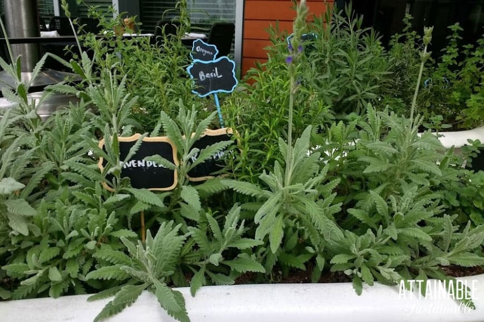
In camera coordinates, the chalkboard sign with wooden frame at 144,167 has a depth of 910mm.
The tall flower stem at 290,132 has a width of 5mm.
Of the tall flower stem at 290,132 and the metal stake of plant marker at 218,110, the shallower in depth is the tall flower stem.
